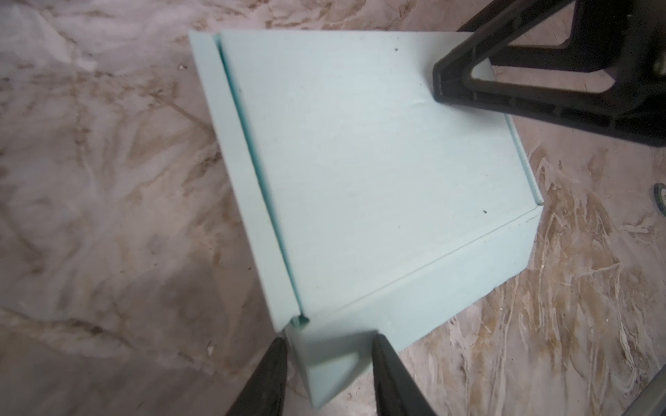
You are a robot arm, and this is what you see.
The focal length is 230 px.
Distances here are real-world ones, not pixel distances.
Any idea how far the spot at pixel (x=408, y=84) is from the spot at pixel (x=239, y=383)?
~14.9 cm

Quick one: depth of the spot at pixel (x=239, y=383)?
It's roughly 10.3 cm from the lens.

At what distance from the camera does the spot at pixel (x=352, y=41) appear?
About 10.5 cm.

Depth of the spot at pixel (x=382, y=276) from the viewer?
It's roughly 8.9 cm from the lens.

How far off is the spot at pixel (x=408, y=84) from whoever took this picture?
I'd estimate 11.2 cm.

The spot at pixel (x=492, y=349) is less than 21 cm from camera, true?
Yes

